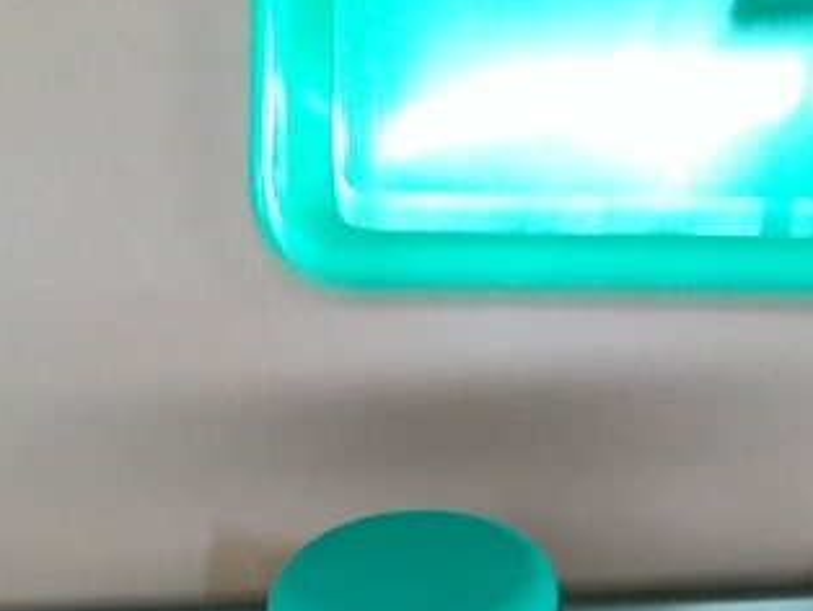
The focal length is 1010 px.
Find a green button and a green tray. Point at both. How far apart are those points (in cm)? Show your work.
Green button: at (400, 604), depth ≈ 13.4 cm
Green tray: at (516, 91), depth ≈ 31.3 cm
Gap across the image ≈ 10.8 cm
Depth gap = 31.3 − 13.4 = 17.9 cm
Total distance = √(gap across the image² + depth gap²) = √(10.8² + 17.9²) = 20.9 cm
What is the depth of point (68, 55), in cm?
32.1
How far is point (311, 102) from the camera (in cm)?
30.5
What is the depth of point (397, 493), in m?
0.322
